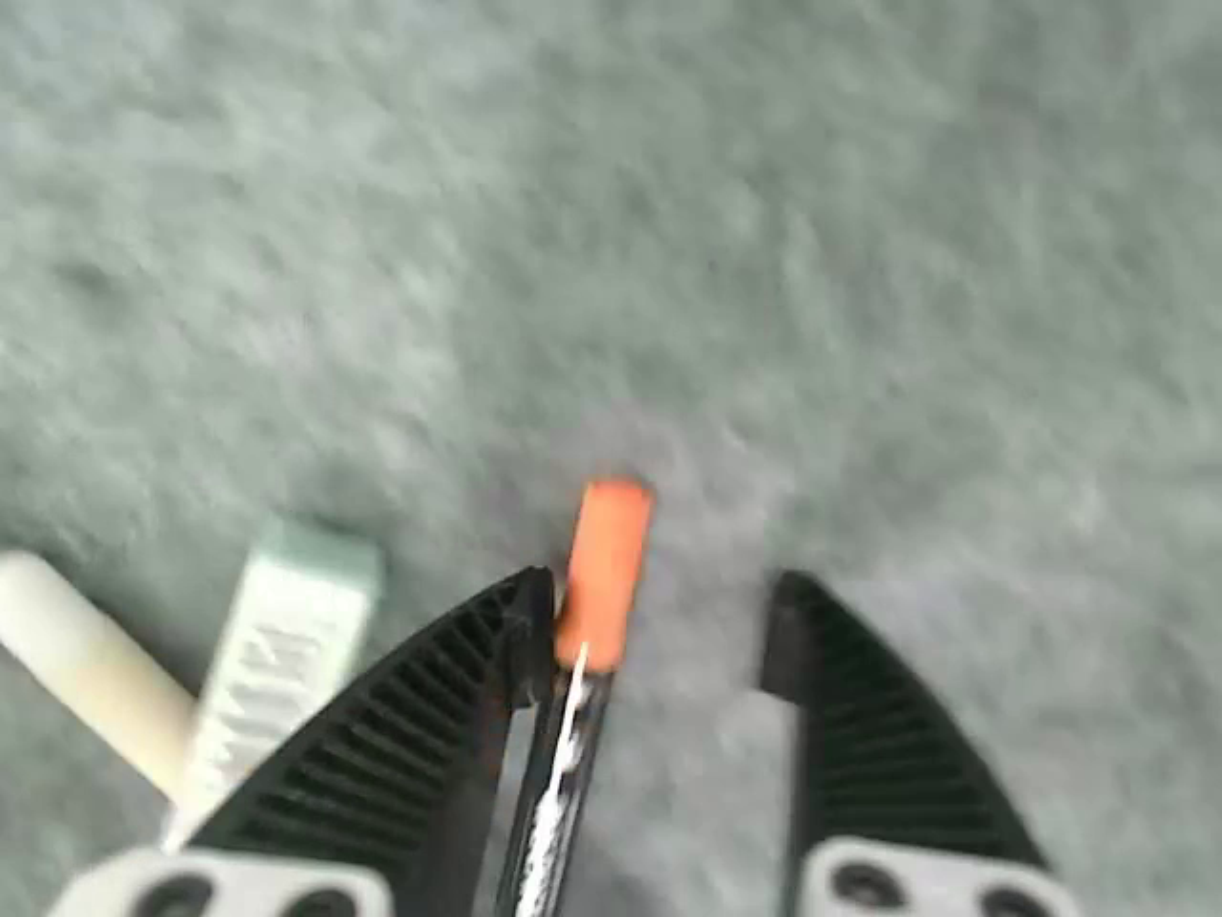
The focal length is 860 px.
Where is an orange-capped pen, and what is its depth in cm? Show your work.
Location: (608, 562)
Endpoints: (586, 667), (621, 479)
Size in pixels = √((621 - 586)² + (667 - 479)²) = 191 px
Real size ≈ 2.7 cm
Distance = focal length · real size / size in pixels = 860 · 2.7 / 191 = 12.2 cm
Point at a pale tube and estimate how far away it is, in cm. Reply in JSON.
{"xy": [96, 669], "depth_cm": 12.4}
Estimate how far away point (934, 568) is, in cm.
12.6
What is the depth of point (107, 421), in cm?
11.7
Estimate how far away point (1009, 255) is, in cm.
10.6
